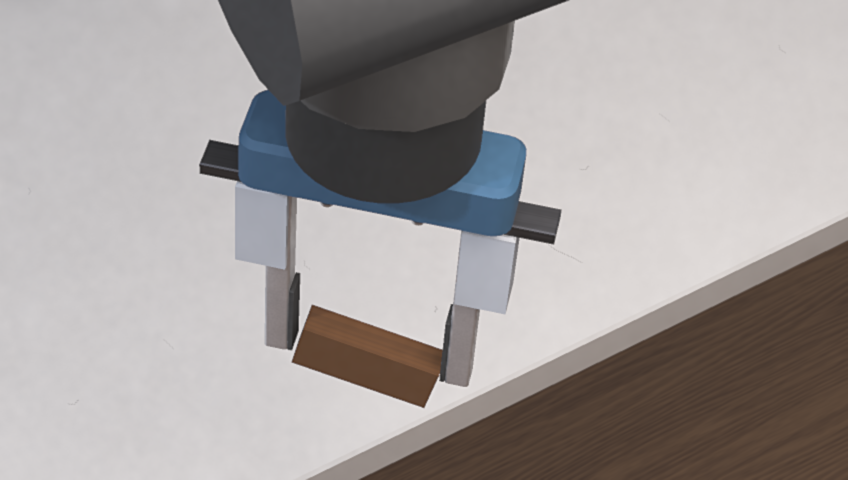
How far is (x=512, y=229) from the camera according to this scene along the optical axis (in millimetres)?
799

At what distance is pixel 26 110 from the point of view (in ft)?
4.04

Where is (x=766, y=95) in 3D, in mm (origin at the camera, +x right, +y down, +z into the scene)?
(193, -81, 1236)

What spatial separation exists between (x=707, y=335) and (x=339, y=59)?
4.127 ft

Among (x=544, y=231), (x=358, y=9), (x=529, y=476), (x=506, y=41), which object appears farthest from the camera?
(x=529, y=476)

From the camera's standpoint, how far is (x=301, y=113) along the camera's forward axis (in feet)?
2.47

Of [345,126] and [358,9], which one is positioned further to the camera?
[345,126]

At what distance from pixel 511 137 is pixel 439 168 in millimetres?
46

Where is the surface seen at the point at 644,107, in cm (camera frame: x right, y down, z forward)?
(12.4, -7.4, 123.2)

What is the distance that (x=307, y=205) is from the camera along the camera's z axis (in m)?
1.19

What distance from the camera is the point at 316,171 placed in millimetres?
763

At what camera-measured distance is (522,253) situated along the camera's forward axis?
3.852ft

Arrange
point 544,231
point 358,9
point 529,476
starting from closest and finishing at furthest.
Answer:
point 358,9, point 544,231, point 529,476

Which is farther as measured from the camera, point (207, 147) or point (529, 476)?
point (529, 476)

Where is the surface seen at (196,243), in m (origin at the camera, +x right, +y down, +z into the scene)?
(-0.122, 0.002, 1.179)

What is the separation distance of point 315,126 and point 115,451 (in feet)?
1.32

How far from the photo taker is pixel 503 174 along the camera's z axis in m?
0.78

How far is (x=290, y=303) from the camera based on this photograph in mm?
857

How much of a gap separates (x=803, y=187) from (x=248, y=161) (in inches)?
19.33

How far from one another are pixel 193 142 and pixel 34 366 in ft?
0.54

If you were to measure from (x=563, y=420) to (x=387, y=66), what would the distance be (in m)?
1.18

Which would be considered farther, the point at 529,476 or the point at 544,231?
the point at 529,476

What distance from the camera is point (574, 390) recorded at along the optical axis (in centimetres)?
185.9
